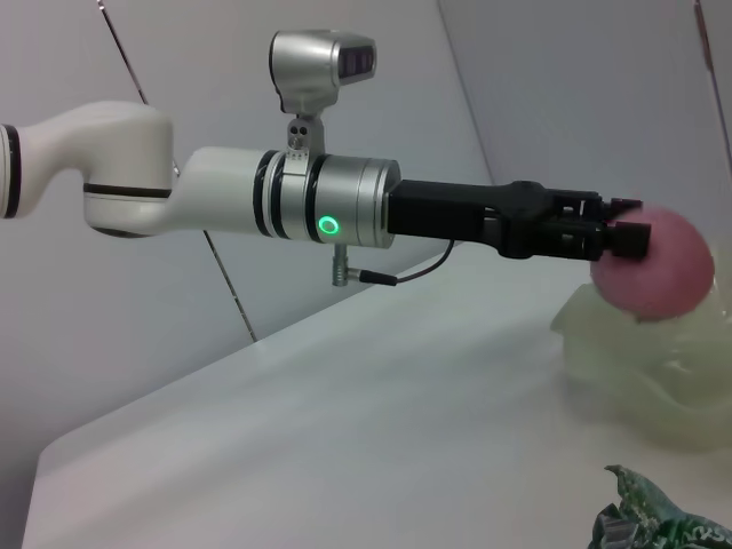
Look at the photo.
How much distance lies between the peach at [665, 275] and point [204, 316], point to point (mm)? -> 565 mm
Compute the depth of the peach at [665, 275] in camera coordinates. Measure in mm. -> 374 mm
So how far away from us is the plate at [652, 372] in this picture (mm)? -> 441 mm
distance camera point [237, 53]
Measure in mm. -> 766 mm
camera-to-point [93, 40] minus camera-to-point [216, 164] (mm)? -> 274 mm
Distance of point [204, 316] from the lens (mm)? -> 811 mm
